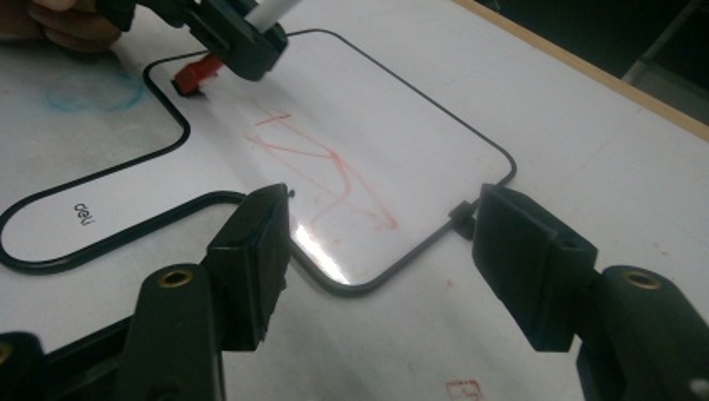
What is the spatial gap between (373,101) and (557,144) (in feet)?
0.469

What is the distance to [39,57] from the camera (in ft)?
0.727

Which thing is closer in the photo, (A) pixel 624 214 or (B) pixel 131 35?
(A) pixel 624 214

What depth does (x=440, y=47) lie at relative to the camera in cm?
34.2

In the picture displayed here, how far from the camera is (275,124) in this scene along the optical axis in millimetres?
217

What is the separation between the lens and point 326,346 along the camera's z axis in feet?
0.463

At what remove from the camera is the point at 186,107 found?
21.2cm

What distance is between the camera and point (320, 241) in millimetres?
168

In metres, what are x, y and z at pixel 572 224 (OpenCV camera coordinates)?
(0.131, 0.015, 0.216)

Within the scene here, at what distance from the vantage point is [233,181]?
182 mm

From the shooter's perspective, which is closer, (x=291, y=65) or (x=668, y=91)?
(x=291, y=65)

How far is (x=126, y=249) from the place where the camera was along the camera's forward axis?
0.495 ft

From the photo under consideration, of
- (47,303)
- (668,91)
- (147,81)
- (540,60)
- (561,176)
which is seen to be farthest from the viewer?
(668,91)

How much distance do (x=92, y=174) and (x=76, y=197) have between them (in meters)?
0.015

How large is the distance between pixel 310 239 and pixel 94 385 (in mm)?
110

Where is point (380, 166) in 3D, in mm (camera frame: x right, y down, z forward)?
(15, -20, 210)

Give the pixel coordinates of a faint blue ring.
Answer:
[92, 92]

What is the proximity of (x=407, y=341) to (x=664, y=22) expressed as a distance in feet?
5.252
